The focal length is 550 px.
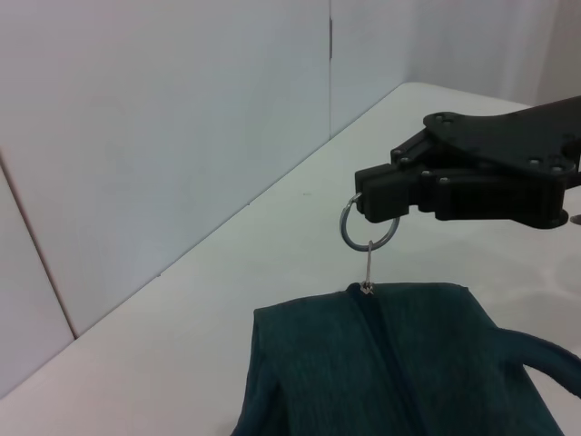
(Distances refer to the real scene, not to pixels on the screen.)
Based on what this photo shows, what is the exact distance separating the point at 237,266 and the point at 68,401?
7.21 inches

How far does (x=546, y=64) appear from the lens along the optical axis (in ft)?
4.376

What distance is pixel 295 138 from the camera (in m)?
0.610

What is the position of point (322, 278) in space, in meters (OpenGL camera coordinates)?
(0.035, -0.053, -0.508)

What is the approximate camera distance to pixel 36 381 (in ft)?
1.397

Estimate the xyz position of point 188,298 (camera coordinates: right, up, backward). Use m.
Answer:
(-0.085, -0.069, -0.492)

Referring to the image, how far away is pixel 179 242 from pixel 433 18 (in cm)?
49.0

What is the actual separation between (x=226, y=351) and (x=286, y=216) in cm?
18.2

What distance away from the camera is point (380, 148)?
681 mm

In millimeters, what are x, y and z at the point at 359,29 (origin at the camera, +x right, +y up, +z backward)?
(84, 213, -620)

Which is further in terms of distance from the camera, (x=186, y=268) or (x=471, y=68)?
(x=471, y=68)

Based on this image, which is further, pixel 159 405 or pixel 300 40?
pixel 300 40

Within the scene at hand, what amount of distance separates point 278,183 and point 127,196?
0.739 ft

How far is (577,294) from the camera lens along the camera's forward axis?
48.3 centimetres

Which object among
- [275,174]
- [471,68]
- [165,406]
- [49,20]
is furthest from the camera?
[471,68]

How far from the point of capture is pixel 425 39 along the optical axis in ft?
2.534

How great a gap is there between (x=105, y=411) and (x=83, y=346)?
2.65 inches

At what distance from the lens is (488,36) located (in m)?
0.975

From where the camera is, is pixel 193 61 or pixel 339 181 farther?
pixel 339 181

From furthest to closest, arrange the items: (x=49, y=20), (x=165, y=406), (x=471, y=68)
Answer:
(x=471, y=68) → (x=165, y=406) → (x=49, y=20)

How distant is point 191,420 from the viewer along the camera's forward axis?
397 millimetres

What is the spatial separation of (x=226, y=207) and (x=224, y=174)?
4.2 cm

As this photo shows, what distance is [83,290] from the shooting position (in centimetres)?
43.6
